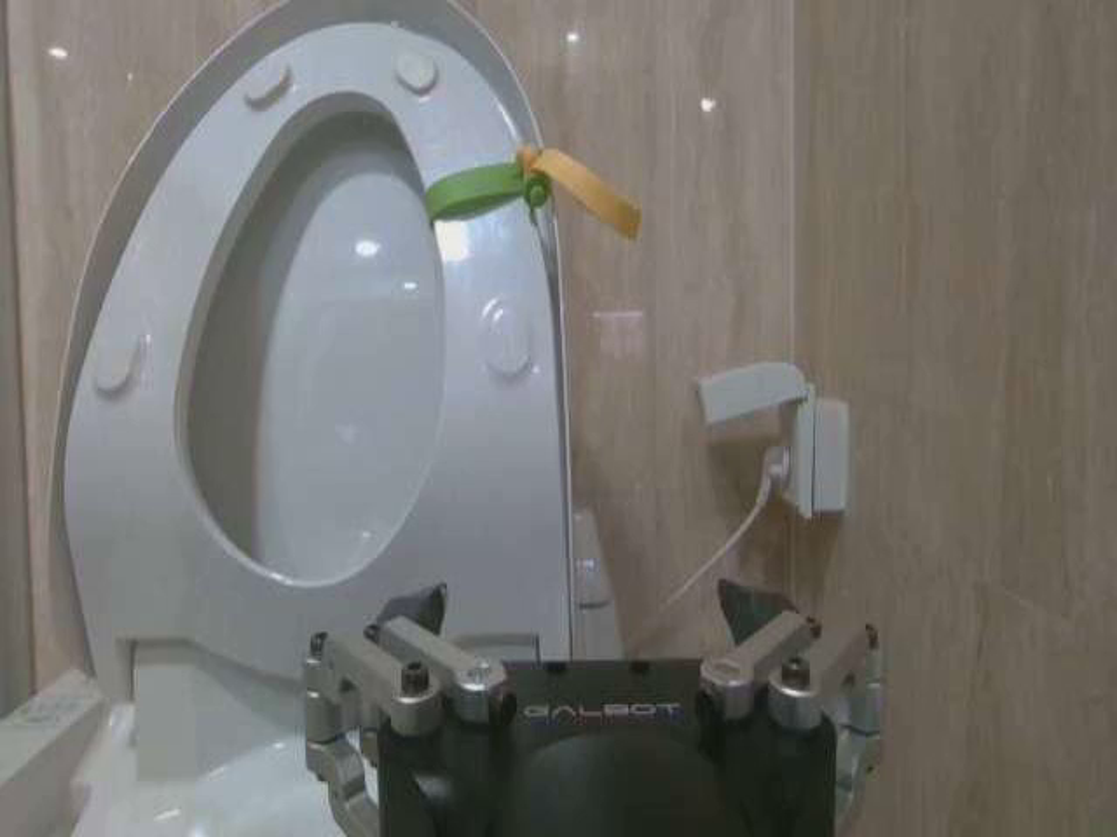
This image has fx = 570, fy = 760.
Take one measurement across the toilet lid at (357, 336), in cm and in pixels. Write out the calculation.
Actual span ~ 37.1 cm
Edge pixels: (72, 360), (556, 321)
Apparent span = sqrt((556 - 72)**2 + (360 - 321)**2) = 486 px
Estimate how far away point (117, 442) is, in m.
0.421
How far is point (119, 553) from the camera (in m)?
0.425
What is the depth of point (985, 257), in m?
0.408
